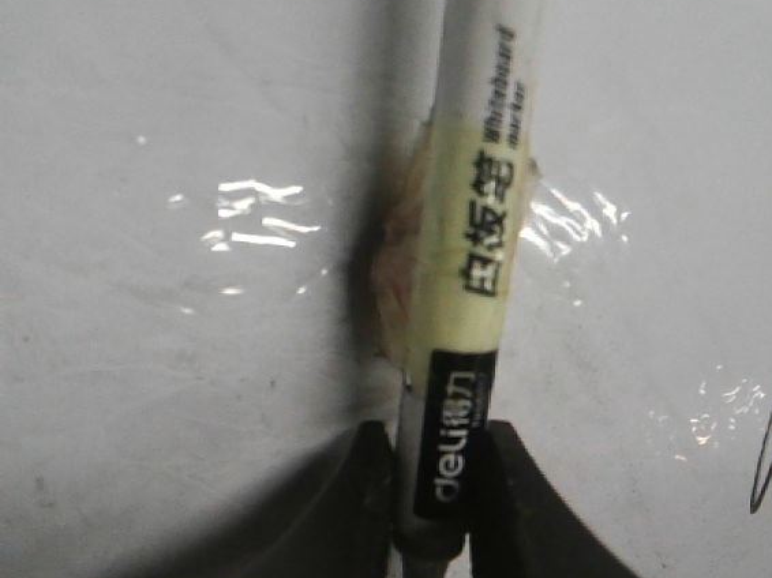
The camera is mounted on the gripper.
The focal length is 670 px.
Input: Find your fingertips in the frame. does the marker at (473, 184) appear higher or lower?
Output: Higher.
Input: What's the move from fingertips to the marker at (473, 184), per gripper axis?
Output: Right by 0.2 in, up by 2.1 in and back by 0.5 in.
